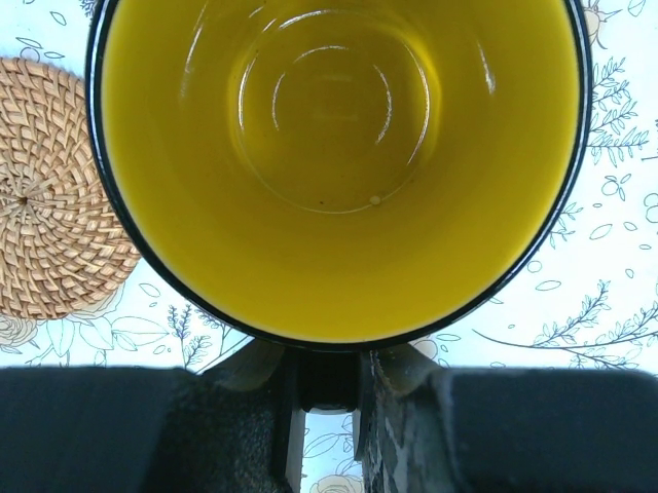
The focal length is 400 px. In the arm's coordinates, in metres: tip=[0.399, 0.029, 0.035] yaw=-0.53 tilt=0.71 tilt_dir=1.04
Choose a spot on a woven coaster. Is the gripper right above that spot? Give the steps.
Woven coaster: at (67, 252)
Going straight down, the gripper lands at: (330, 301)
Error right in the image ≈ -0.113 m
Error up in the image ≈ 0.015 m
Image right, in the arm's axes = (cos(yaw), sin(yaw)) = (cos(-0.53), sin(-0.53)) = (0.863, -0.506)
Image up, in the arm's axes = (-sin(yaw), cos(yaw)) = (0.506, 0.863)
Move = error right × image right + error up × image up = -0.113 × (0.863, -0.506) + 0.015 × (0.506, 0.863) = (-0.090, 0.070) m
Goal = tip + move = (0.399, 0.029) + (-0.090, 0.070) = (0.309, 0.099) m
Length of the move = √((-0.090)² + 0.070²) = 0.114 m
Lined up (within 0.02 m)? 0.114 ≥ 0.02, so no
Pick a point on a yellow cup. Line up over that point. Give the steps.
Yellow cup: at (339, 169)
Going straight down, the gripper lands at: (330, 301)
Error right in the image ≈ 0.004 m
Error up in the image ≈ 0.047 m
Image right, in the arm's axes = (cos(yaw), sin(yaw)) = (cos(-0.53), sin(-0.53)) = (0.863, -0.506)
Image up, in the arm's axes = (-sin(yaw), cos(yaw)) = (0.506, 0.863)
Move = error right × image right + error up × image up = 0.004 × (0.863, -0.506) + 0.047 × (0.506, 0.863) = (0.027, 0.039) m
Goal = tip + move = (0.399, 0.029) + (0.027, 0.039) = (0.426, 0.068) m
Length of the move = √(0.027² + 0.039²) = 0.047 m
Lined up before the move (within 0.02 m)? 0.047 ≥ 0.02, so no
